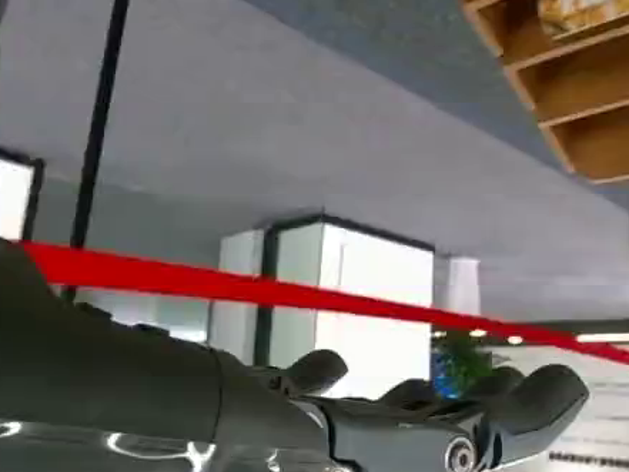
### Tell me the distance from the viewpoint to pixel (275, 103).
84.1 inches

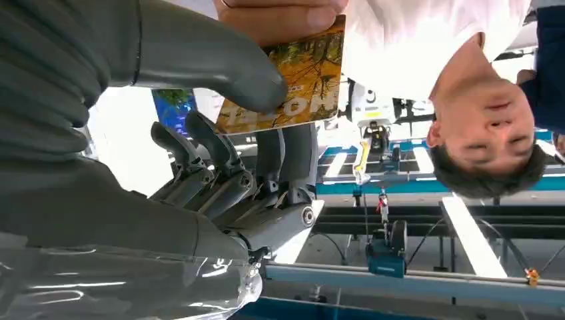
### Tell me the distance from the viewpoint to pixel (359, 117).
62.4 inches

